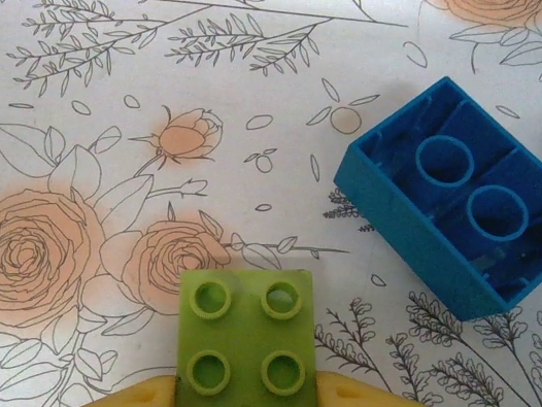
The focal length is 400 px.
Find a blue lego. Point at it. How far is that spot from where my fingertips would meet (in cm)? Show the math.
Where the fingertips would meet: at (244, 397), depth ≈ 9.3 cm
Blue lego: at (452, 208), depth ≈ 9.0 cm
Forward = object depth - fingertip depth = 9.0 - 9.3 = -0.3 cm
Right of the fingertips ≈ 4.7 cm
Down from the fingertips ≈ -4.4 cm
Distance = sqrt(forward^2 + right^2 + down^2) = sqrt((-0.3)^2 + 4.7^2 + (-4.4)^2) = 6.4 cm
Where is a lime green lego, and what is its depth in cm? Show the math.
Position in the image: (246, 378)
Opposite edges: (176, 380), (315, 380)
Size in the image = 315 - 176 = 139 px
Physical size ≈ 3.0 cm
Depth = focal length * physical size / size in the image = 400 * 3.0 / 139 = 8.6 cm
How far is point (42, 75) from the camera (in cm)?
12.7
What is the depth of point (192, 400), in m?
0.086
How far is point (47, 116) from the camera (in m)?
0.122
